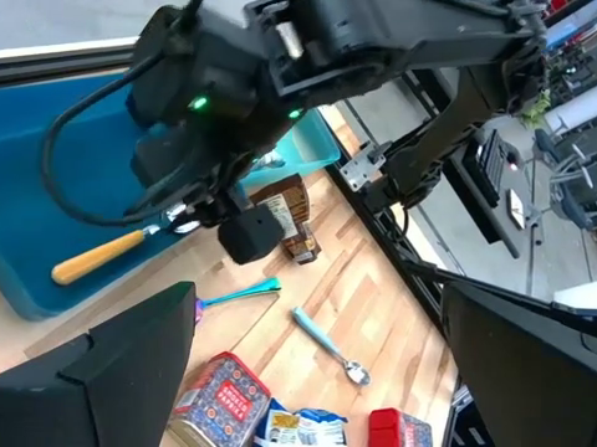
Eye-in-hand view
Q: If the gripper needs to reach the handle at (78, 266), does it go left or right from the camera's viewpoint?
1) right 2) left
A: 2
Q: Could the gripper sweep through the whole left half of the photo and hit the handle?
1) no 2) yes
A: 2
